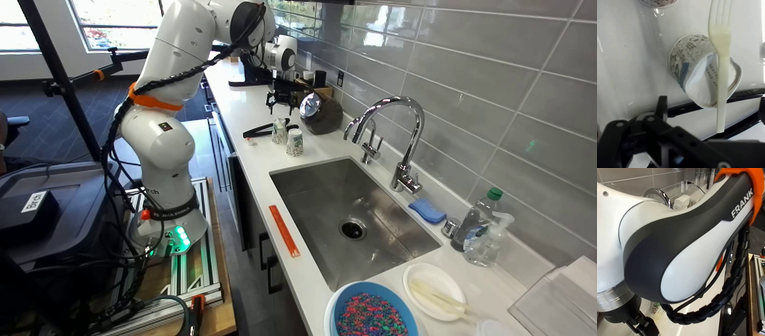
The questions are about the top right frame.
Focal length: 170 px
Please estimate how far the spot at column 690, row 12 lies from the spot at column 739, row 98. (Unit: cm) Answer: 15.8
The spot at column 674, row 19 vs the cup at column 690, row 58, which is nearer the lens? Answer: cup at column 690, row 58
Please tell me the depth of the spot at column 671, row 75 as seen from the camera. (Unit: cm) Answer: 28.8
